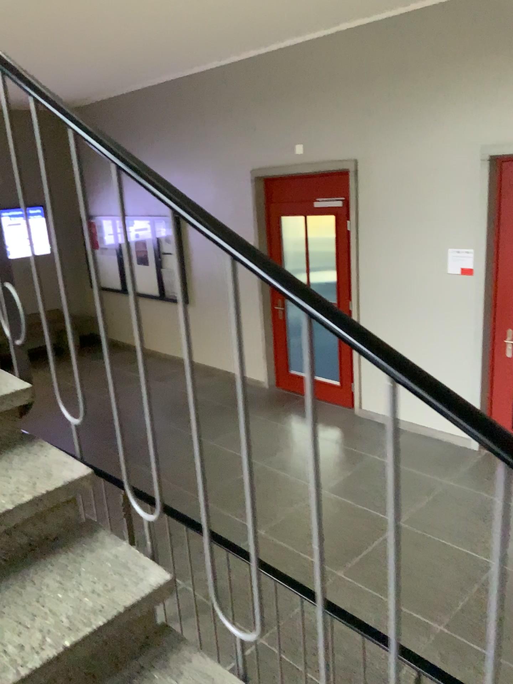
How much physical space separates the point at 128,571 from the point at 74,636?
0.58ft

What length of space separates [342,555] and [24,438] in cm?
242

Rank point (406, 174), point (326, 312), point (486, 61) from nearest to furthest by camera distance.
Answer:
point (326, 312) < point (486, 61) < point (406, 174)

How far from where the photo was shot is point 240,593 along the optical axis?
3311mm

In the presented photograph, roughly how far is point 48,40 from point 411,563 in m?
4.45

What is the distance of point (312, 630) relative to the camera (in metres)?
2.96

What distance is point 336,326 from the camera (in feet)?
2.63

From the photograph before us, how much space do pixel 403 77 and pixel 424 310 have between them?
1.91 meters

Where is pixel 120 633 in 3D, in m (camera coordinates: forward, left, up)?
(1.21, 0.29, -0.63)

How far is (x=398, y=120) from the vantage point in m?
4.74

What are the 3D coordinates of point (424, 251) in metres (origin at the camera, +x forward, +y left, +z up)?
(4.81, -1.43, 0.70)

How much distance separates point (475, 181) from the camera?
4352 mm

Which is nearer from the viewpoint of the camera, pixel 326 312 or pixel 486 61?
pixel 326 312

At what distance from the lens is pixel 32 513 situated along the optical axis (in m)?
1.34

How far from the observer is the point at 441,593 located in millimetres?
3227

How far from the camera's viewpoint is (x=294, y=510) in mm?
3889

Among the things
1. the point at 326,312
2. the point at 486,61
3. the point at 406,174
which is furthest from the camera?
the point at 406,174

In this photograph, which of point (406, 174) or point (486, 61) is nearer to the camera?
point (486, 61)

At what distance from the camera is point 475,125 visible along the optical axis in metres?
4.27

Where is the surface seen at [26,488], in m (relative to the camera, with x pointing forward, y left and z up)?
(1.38, 0.55, -0.37)

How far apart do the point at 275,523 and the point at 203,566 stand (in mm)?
1474

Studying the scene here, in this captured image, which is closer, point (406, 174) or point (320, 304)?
point (320, 304)

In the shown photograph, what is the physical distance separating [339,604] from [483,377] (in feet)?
8.09
